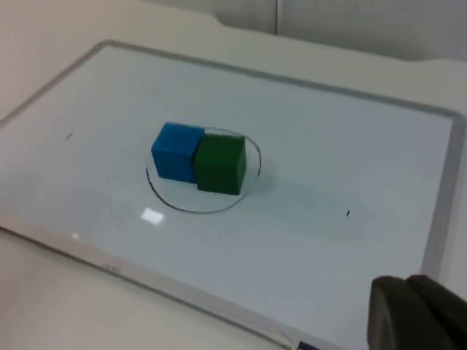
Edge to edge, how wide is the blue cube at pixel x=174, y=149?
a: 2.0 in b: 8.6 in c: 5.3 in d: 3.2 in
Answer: a
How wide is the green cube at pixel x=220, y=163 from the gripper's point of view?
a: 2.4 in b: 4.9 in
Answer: a
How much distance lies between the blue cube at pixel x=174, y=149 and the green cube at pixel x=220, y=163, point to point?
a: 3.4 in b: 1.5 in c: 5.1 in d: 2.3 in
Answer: d
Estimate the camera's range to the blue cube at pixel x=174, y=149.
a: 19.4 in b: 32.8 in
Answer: a
